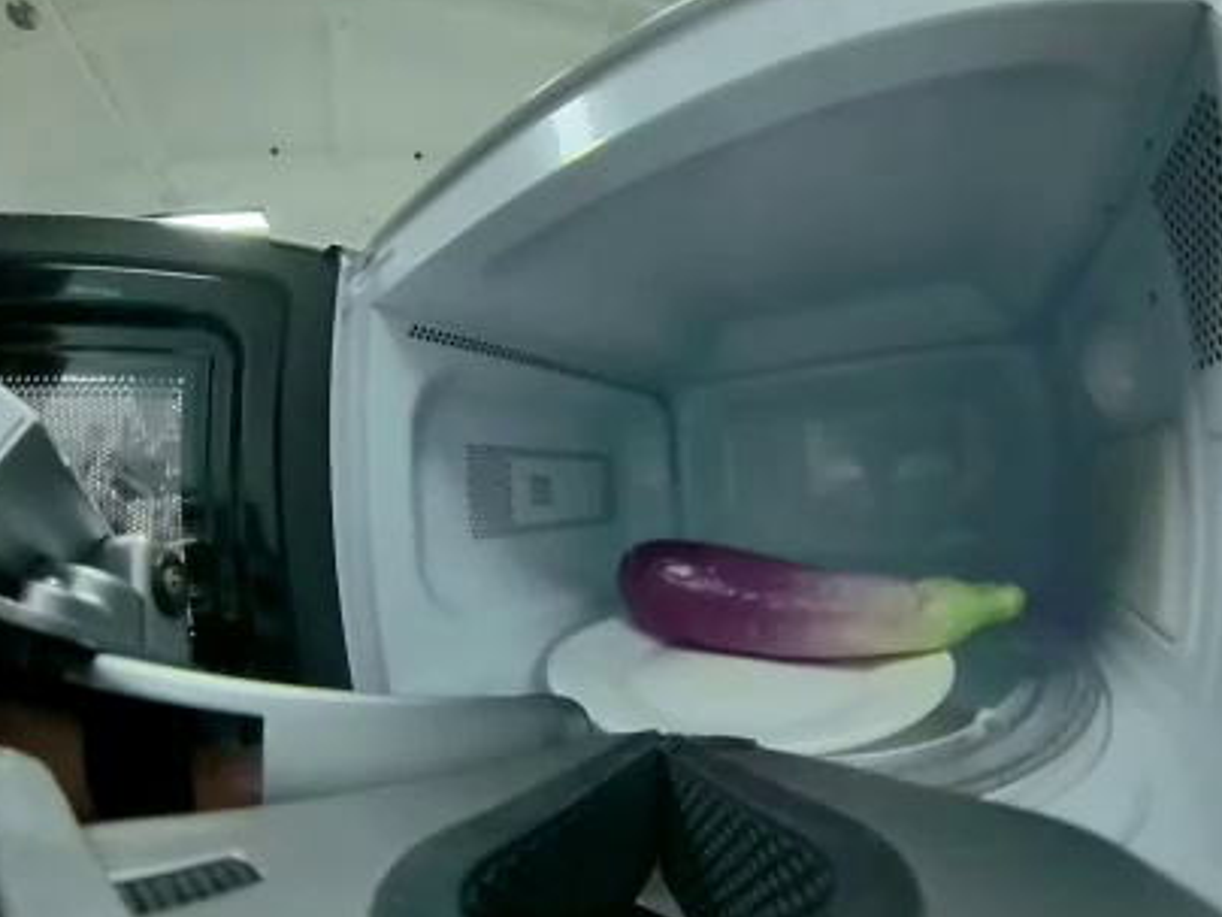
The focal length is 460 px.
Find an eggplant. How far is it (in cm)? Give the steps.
Position in the image: (688, 591)
Edges: (811, 658), (823, 571)
Size in the image = √((823 - 811)² + (658 - 571)²) = 88 px
Real size ≈ 3.2 cm
Depth = focal length · real size / size in the image = 460 · 3.2 / 88 = 16.7 cm
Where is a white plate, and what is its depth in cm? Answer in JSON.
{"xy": [627, 679], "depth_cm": 15.5}
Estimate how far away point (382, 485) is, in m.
0.177
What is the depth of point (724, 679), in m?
0.157
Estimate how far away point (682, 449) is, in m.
0.376
